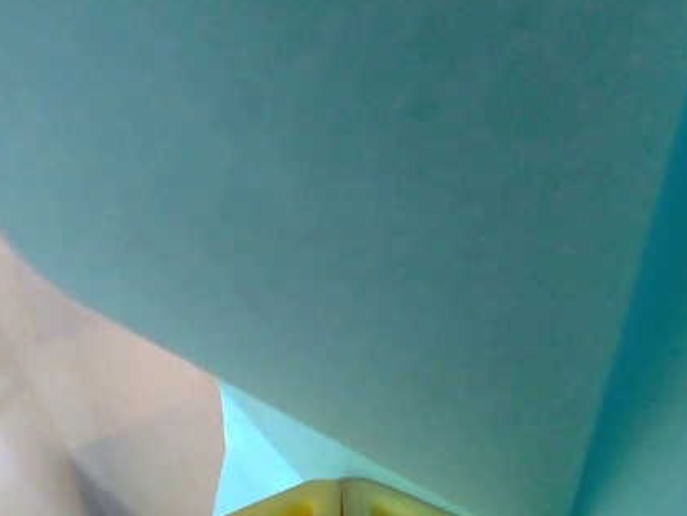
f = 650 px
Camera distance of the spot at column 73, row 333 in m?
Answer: 0.173 meters.
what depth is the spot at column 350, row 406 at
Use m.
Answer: 0.092 meters.
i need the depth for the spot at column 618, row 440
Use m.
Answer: 0.068 meters.
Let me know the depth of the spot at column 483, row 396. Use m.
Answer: 0.077 meters.
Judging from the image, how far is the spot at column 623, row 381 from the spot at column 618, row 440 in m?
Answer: 0.007 meters.
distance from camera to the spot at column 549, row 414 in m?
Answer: 0.073 meters.
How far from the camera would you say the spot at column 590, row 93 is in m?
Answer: 0.061 meters.
